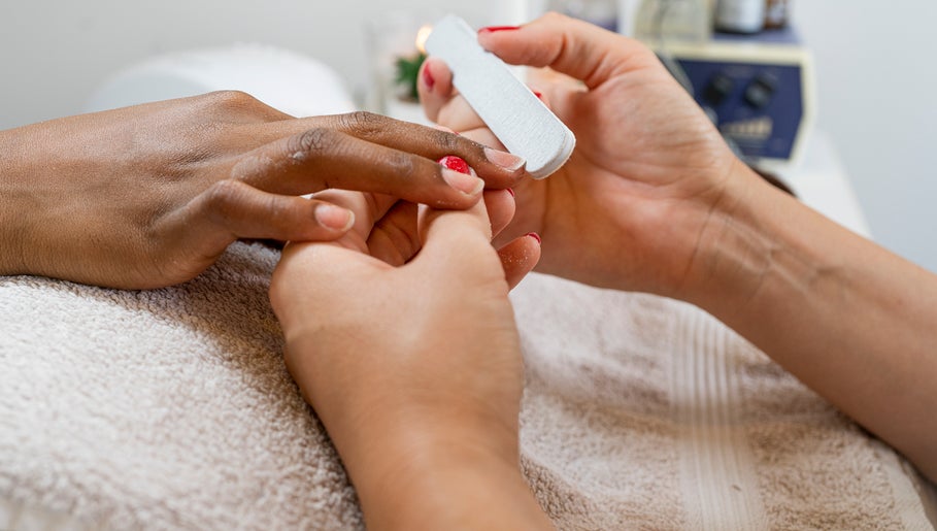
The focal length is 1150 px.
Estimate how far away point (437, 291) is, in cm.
40.5
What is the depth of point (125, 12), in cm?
83.9
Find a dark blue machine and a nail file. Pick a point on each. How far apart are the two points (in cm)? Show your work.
Dark blue machine: pixel (754, 91), depth ≈ 83.7 cm
Nail file: pixel (502, 99), depth ≈ 50.8 cm
Gap across the image ≈ 20.0 cm
Depth gap = 83.7 − 50.8 = 32.9 cm
Distance = √(gap across the image² + depth gap²) = √(20.0² + 32.9²) = 38.5 cm
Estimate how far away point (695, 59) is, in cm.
84.6
